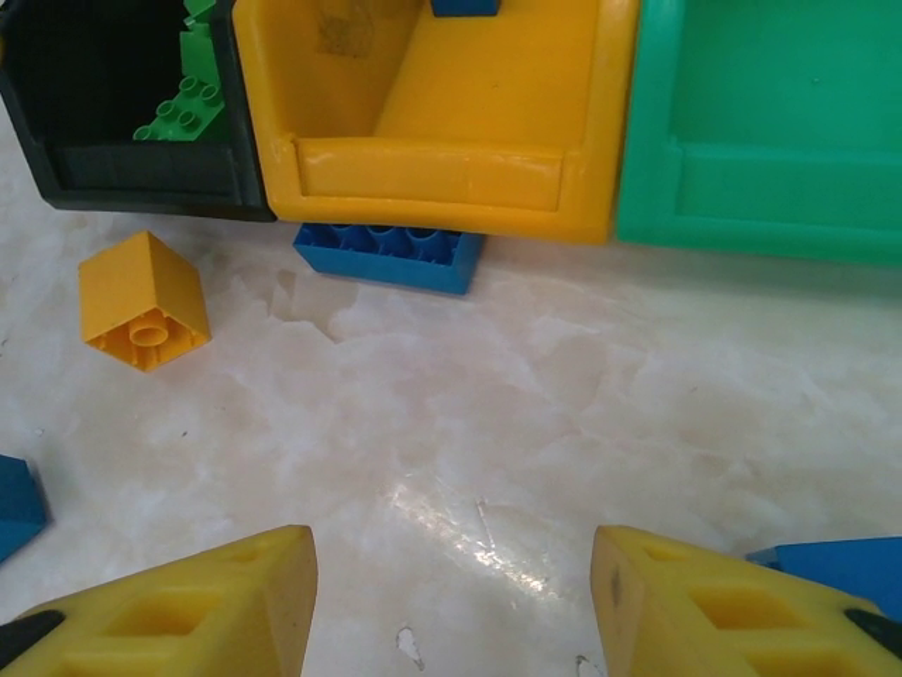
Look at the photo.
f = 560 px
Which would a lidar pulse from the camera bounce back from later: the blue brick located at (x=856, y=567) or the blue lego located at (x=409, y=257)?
the blue lego
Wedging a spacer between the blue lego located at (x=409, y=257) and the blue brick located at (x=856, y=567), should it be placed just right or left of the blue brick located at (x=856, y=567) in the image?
left
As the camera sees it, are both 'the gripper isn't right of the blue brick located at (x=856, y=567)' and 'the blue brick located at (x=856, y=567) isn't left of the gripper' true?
yes
